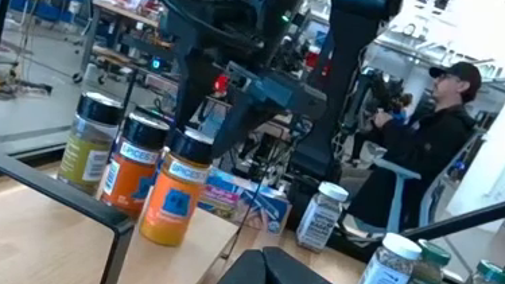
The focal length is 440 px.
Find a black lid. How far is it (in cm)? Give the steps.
Location: (98, 108)
Edge pixels: (80, 102), (121, 115)
Apparent size = √((121 - 80)² + (115 - 102)²) = 43 px
Physical size ≈ 4.1 cm
Distance from the camera = focal length · physical size / apparent size = 440 · 4.1 / 43 = 42.0 cm
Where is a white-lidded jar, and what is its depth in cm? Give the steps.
Location: (383, 281)
Edge pixels: (368, 265), (404, 283)
Apparent size = √((404 - 368)² + (283 - 265)²) = 40 px
Physical size ≈ 4.6 cm
Distance from the camera = focal length · physical size / apparent size = 440 · 4.6 / 40 = 50.6 cm
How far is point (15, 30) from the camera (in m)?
3.96
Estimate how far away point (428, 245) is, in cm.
57.5
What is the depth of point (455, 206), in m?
3.92
